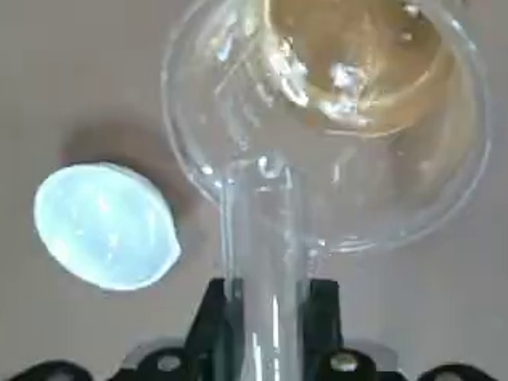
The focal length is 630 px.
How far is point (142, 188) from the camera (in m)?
0.263
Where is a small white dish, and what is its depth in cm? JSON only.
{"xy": [103, 221], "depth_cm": 27.8}
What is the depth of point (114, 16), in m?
0.253
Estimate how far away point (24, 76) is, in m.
0.274
